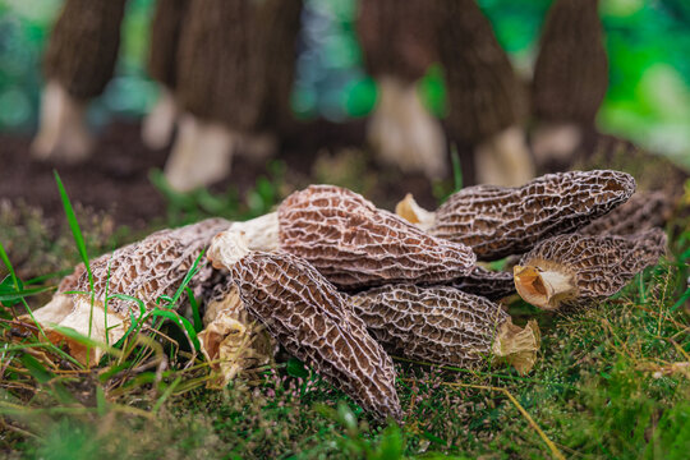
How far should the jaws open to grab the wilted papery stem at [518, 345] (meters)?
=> 0.018 m
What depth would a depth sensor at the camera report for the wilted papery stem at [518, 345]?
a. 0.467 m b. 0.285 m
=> b
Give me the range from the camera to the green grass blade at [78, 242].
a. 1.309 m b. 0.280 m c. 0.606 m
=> b
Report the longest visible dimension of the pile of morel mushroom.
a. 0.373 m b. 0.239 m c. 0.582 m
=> b
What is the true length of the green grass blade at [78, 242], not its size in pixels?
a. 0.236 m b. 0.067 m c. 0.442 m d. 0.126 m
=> b
